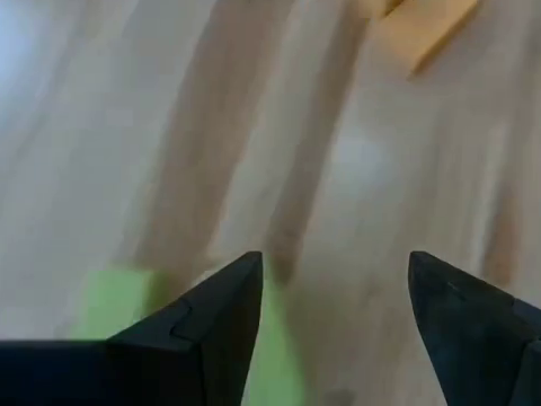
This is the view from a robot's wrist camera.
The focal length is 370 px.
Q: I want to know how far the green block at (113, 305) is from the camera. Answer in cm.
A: approximately 16.9 cm
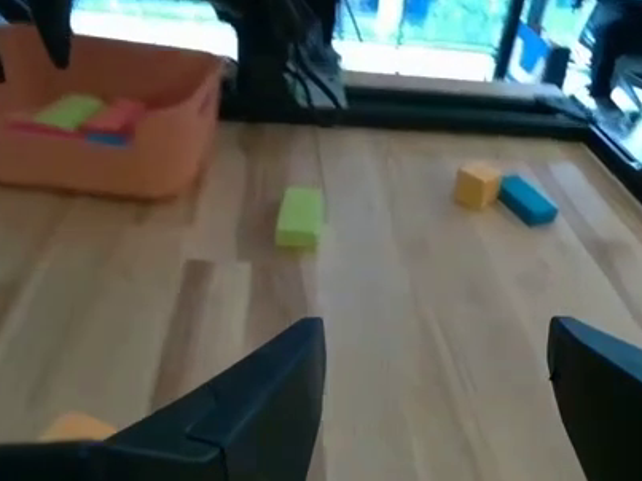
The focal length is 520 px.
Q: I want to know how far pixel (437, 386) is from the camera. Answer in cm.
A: approximately 29.1 cm
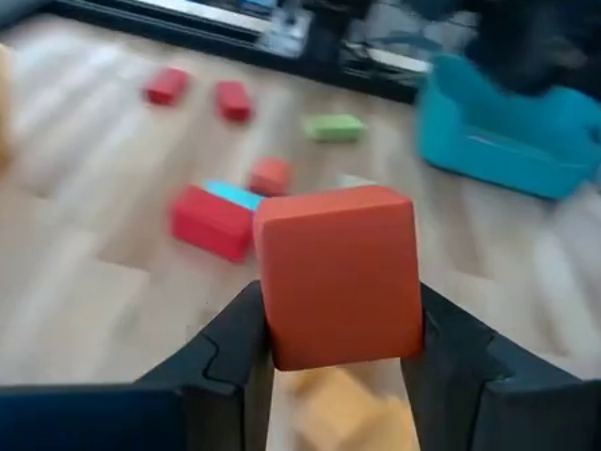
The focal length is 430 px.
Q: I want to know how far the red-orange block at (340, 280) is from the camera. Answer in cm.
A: approximately 8.1 cm
